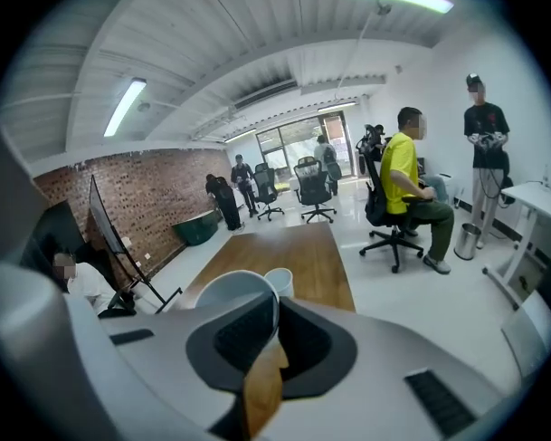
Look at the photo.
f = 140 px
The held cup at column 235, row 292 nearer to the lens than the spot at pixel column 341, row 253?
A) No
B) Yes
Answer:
B)
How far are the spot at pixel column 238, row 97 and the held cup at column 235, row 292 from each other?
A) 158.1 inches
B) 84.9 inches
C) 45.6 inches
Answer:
A)
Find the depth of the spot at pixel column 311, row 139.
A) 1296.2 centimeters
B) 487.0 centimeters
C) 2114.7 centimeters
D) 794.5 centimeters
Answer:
B)
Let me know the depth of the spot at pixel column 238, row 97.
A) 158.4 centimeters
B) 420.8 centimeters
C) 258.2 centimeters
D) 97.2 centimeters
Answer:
C)
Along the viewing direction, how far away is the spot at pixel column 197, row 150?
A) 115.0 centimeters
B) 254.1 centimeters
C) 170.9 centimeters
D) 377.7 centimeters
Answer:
D)
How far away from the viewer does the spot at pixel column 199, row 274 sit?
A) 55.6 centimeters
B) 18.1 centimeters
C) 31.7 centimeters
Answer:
A)
